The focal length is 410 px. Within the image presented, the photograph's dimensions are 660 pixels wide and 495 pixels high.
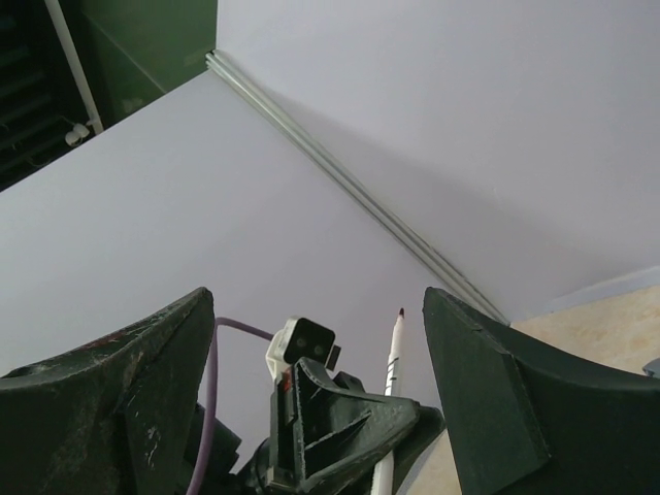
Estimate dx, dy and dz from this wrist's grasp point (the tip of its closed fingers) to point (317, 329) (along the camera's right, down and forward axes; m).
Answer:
(-0.007, 0.048, 0.204)

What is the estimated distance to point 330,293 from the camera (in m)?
0.869

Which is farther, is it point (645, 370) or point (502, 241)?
point (502, 241)

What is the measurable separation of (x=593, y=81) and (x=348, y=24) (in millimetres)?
401

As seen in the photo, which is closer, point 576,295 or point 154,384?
point 154,384

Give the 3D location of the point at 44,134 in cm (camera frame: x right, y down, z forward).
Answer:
(-167.1, -68.1, 234.0)

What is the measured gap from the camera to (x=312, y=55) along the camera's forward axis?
2.619 ft

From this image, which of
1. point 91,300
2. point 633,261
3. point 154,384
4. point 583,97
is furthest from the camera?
point 91,300

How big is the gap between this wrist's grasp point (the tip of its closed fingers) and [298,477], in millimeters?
140

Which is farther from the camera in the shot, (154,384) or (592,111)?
(592,111)

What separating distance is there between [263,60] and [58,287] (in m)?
0.631

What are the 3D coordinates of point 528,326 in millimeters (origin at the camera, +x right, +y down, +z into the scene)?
(405, 154, 819)

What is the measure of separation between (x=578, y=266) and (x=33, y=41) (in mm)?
2735

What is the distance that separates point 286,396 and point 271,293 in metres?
0.551

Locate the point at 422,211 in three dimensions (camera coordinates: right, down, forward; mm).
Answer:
(204, -86, 894)

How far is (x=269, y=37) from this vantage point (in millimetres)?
844

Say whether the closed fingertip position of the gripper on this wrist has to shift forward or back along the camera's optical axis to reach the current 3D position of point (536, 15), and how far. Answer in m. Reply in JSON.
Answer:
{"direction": "forward", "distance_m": 0.354}

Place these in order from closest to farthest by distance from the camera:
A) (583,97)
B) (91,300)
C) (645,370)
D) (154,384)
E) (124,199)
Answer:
1. (154,384)
2. (645,370)
3. (583,97)
4. (91,300)
5. (124,199)

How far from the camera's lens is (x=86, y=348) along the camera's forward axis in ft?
0.298

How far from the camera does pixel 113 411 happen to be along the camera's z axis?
0.079m

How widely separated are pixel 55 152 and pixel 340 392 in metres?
2.734

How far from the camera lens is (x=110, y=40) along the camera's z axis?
2.159 metres

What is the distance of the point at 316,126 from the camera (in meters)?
0.935

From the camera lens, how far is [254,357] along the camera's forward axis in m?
0.780

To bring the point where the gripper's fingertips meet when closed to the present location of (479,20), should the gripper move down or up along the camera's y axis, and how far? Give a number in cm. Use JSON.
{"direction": "up", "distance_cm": 33.9}

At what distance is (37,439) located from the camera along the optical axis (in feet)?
0.190

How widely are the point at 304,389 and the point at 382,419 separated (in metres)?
0.077
